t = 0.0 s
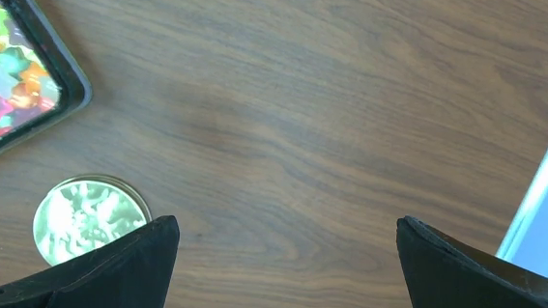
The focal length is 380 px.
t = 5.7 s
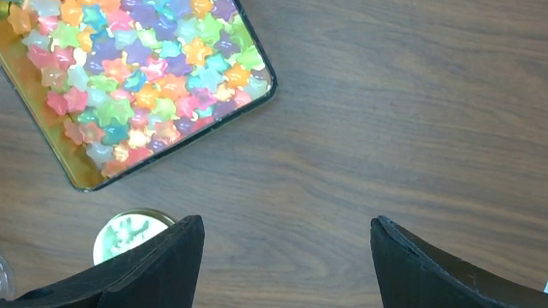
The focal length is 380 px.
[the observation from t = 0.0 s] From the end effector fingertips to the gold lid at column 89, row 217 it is 20.3 centimetres.
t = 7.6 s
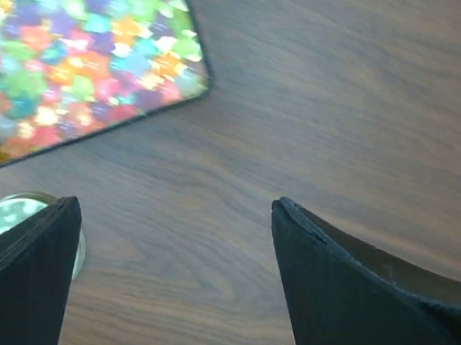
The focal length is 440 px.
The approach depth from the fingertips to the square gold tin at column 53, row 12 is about 19.2 centimetres.
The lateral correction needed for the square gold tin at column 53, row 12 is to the left.
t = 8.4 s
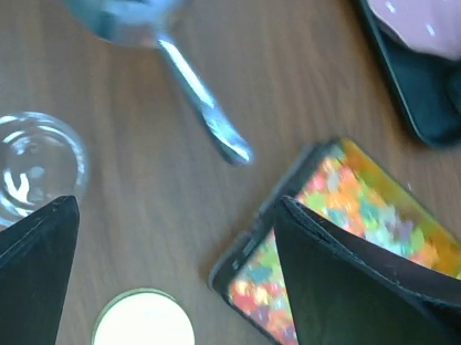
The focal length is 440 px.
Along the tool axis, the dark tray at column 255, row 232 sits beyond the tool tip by 9.7 centimetres.
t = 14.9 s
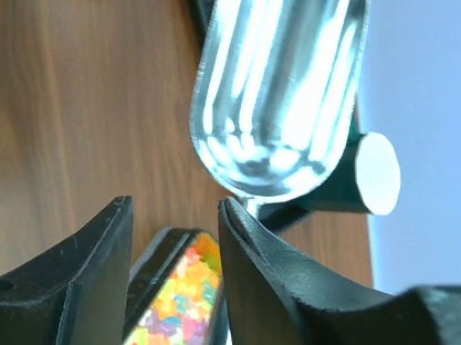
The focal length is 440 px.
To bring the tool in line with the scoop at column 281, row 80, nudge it right.
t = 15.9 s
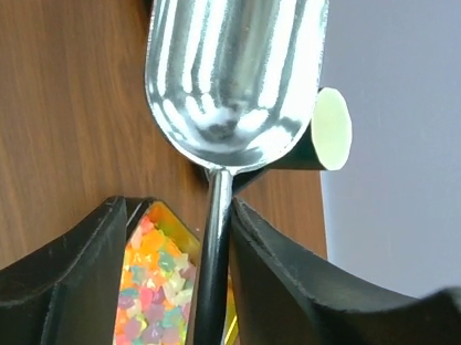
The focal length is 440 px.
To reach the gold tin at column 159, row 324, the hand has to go left.
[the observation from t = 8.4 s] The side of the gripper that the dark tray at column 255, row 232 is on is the right.
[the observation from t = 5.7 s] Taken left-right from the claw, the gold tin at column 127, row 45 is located 12.8 centimetres left.
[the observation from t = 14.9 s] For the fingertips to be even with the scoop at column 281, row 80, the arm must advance 4.7 centimetres.
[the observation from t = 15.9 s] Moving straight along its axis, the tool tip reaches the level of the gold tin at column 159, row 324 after 5.3 centimetres.
